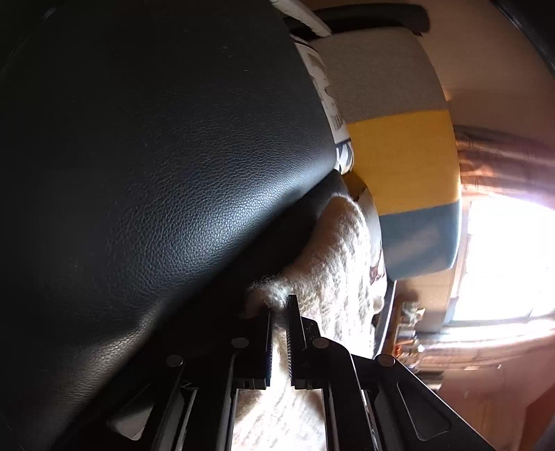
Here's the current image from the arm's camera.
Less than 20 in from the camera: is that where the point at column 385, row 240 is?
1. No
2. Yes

1. No

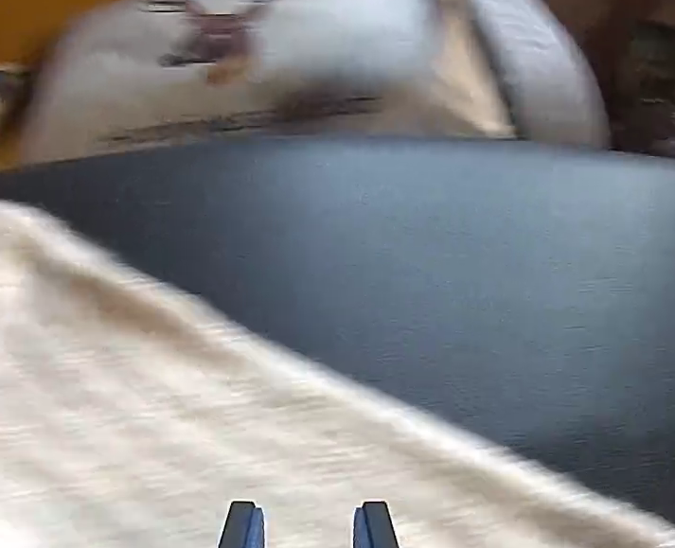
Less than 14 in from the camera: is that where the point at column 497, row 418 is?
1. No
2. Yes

2. Yes

